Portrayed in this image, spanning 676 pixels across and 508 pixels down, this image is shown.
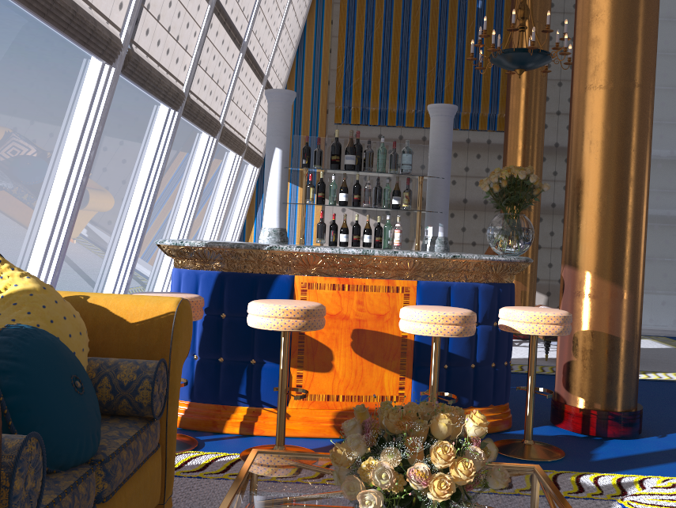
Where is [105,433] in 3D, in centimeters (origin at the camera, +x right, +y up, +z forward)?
(-76, -58, 230)

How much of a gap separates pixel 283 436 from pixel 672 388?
3.98 meters

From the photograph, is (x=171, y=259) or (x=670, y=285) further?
(x=670, y=285)

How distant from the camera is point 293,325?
3.33 meters

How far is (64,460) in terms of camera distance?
191 centimetres

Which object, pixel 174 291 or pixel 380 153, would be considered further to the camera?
pixel 380 153

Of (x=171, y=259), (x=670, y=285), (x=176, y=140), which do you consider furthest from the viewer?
(x=176, y=140)

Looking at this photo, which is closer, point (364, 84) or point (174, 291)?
point (174, 291)

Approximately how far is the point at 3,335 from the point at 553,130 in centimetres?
965

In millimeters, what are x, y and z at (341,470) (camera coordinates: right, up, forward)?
(11, -564, 1832)

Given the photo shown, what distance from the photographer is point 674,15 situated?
10159 millimetres

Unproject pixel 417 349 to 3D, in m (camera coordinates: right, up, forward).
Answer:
(0.46, -0.55, 4.01)

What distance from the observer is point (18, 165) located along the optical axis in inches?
898

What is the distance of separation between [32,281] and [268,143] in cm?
302

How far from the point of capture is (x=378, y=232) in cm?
520

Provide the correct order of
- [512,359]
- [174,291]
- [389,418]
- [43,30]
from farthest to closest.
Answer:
1. [43,30]
2. [512,359]
3. [174,291]
4. [389,418]

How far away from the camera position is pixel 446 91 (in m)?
10.3

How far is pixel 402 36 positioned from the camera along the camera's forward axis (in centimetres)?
1033

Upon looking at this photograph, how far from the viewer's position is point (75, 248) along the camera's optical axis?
80.8ft

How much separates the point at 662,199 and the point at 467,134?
300 cm

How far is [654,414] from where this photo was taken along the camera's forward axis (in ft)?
16.1

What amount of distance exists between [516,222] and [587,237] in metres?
0.45

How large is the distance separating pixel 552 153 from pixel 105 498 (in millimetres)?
9467
